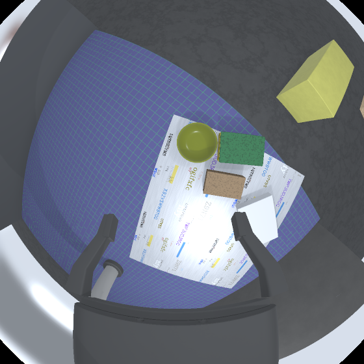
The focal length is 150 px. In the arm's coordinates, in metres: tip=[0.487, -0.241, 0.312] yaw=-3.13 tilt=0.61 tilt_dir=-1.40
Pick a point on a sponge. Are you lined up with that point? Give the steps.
Sponge: at (240, 148)
Where the gripper would land if lowered vertically: (190, 168)
Error right in the picture ≈ 0.120 m
Error up in the picture ≈ 0.051 m
Picture right, in the arm's axes = (cos(yaw), sin(yaw)) = (cos(-3.13), sin(-3.13)) = (-1.000, -0.012)
Picture up, in the arm's axes = (-sin(yaw), cos(yaw)) = (0.012, -1.000)
Move = error right * picture right + error up * picture up = 0.120 * (-1.000, -0.012) + 0.051 * (0.012, -1.000) = (-0.119, -0.052) m
Target = tip + move = (0.487, -0.241) + (-0.119, -0.052) = (0.368, -0.293) m
Length of the move = sqrt((-0.119)^2 + (-0.052)^2) = 0.130 m
Lined up (within 0.02 m)? 0.130 >= 0.02, so no
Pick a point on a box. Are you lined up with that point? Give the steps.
Box: at (223, 184)
Where the gripper would land if lowered vertically: (190, 168)
Error right in the picture ≈ 0.083 m
Error up in the picture ≈ -0.034 m
Picture right, in the arm's axes = (cos(yaw), sin(yaw)) = (cos(-3.13), sin(-3.13)) = (-1.000, -0.012)
Picture up, in the arm's axes = (-sin(yaw), cos(yaw)) = (0.012, -1.000)
Move = error right * picture right + error up * picture up = 0.083 * (-1.000, -0.012) + (-0.034) * (0.012, -1.000) = (-0.083, 0.033) m
Target = tip + move = (0.487, -0.241) + (-0.083, 0.033) = (0.404, -0.208) m
Length of the move = sqrt((-0.083)^2 + 0.033^2) = 0.089 m
Lined up (within 0.02 m)? 0.089 >= 0.02, so no
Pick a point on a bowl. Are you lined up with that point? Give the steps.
Bowl: at (197, 143)
Where the gripper would land if lowered vertically: (190, 168)
Error right in the picture ≈ 0.019 m
Error up in the picture ≈ 0.065 m
Picture right, in the arm's axes = (cos(yaw), sin(yaw)) = (cos(-3.13), sin(-3.13)) = (-1.000, -0.012)
Picture up, in the arm's axes = (-sin(yaw), cos(yaw)) = (0.012, -1.000)
Move = error right * picture right + error up * picture up = 0.019 * (-1.000, -0.012) + 0.065 * (0.012, -1.000) = (-0.018, -0.065) m
Target = tip + move = (0.487, -0.241) + (-0.018, -0.065) = (0.469, -0.306) m
Length of the move = sqrt((-0.018)^2 + (-0.065)^2) = 0.067 m
Lined up (within 0.02 m)? 0.067 >= 0.02, so no
